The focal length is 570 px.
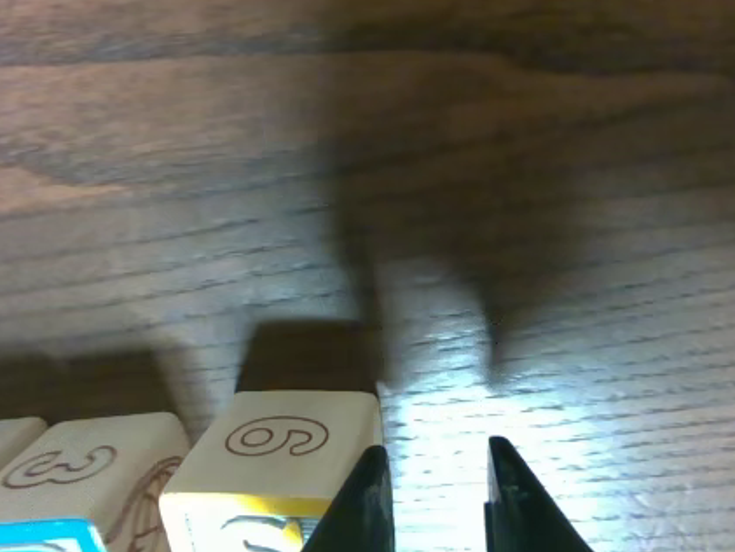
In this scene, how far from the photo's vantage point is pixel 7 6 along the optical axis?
9.9cm

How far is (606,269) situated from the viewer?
0.10 m

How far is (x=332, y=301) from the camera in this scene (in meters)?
0.11

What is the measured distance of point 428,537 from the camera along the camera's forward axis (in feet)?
0.40

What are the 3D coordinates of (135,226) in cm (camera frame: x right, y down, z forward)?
(-4.2, -0.9, 10.8)

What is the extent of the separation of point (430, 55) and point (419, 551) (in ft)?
0.33

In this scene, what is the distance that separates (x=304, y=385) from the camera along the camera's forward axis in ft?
0.37

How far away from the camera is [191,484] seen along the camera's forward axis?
0.09m

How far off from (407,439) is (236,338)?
0.04 m

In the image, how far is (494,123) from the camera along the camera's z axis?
9.1cm

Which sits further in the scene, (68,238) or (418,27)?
(68,238)

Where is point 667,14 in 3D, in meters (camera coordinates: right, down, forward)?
(0.045, -0.039, 0.081)

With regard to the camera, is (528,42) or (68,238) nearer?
(528,42)

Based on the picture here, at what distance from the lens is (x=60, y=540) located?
9.6 cm

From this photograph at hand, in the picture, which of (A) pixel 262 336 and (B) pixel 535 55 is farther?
(A) pixel 262 336

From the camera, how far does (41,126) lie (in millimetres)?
105

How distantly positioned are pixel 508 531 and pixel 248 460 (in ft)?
0.16

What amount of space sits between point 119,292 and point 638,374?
0.10 metres

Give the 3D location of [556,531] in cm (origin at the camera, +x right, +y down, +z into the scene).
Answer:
(2.2, 2.9, 6.2)

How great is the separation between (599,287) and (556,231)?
0.01 m

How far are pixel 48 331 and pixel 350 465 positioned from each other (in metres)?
0.07
